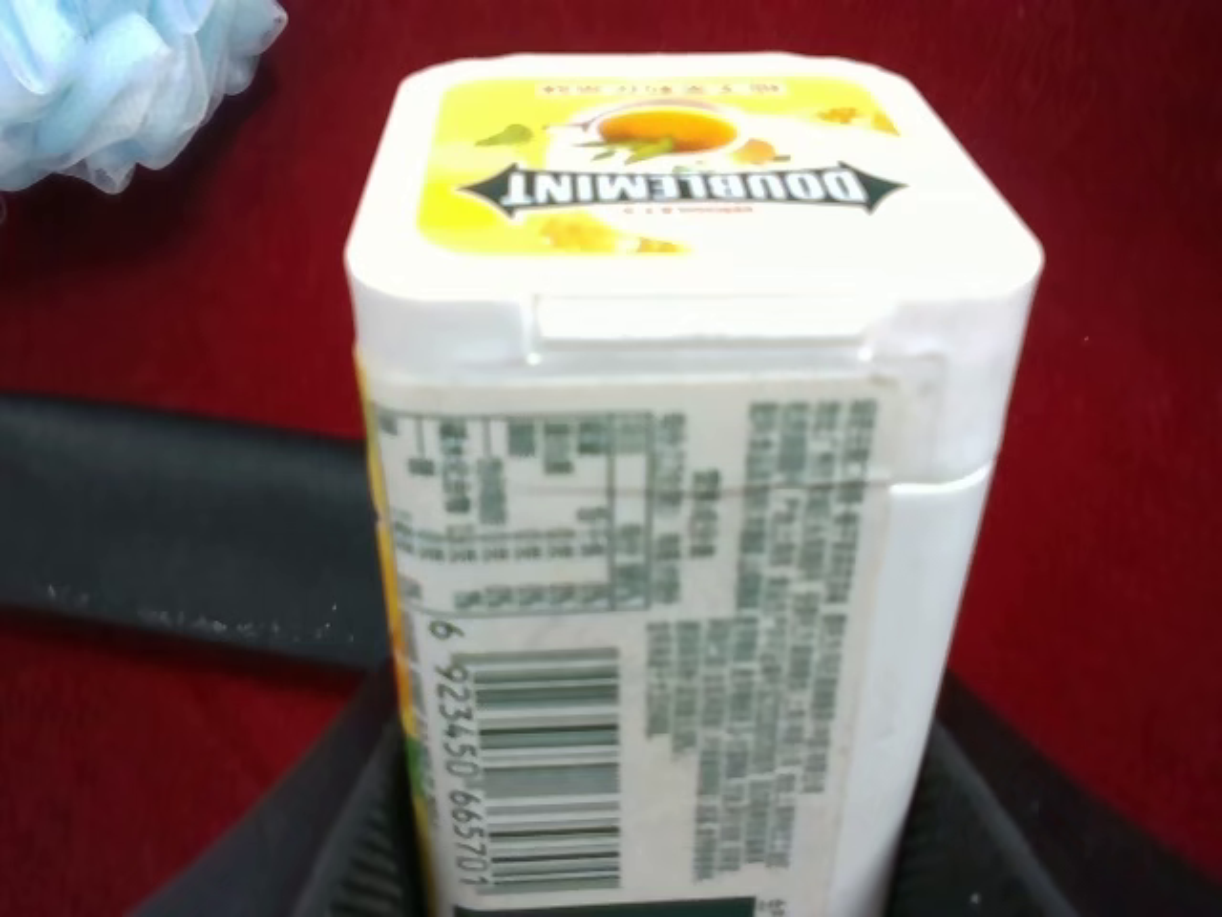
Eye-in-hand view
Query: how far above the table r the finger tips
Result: 24 cm
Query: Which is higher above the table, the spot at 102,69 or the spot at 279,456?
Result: The spot at 102,69
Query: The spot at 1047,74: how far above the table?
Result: 0 cm
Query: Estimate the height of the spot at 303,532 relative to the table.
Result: 4 cm
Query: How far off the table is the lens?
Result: 36 cm
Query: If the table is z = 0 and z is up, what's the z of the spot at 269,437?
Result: 4 cm
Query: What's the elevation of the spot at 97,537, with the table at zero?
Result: 3 cm
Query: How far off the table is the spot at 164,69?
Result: 5 cm
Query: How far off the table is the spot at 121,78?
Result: 5 cm
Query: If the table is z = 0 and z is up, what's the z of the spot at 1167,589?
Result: 0 cm
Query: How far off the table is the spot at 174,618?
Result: 3 cm
